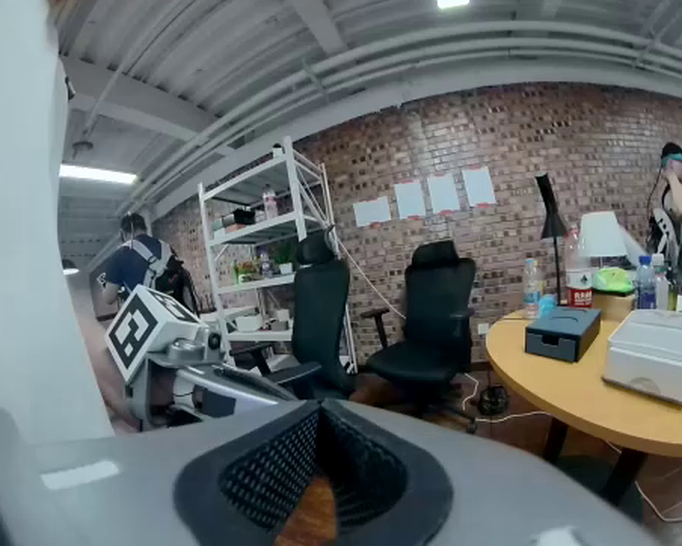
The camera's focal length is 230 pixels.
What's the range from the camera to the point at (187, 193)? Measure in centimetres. 265.4
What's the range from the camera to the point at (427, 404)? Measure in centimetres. 126.1
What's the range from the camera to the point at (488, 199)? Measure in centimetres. 159.8
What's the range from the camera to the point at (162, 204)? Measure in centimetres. 287.3
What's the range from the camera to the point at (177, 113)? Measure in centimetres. 159.2
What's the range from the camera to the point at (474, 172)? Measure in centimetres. 160.7
